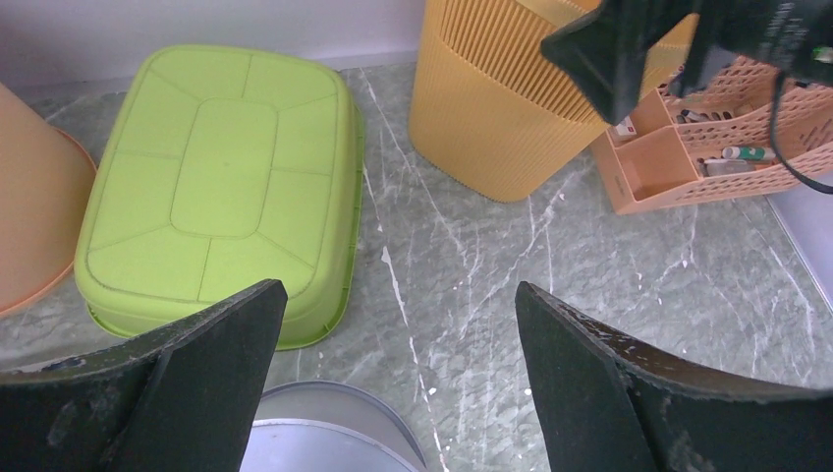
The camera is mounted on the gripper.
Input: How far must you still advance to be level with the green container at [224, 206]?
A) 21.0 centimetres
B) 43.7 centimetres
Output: A) 21.0 centimetres
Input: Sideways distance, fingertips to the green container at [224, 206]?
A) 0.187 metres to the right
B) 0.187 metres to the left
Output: B) 0.187 metres to the left
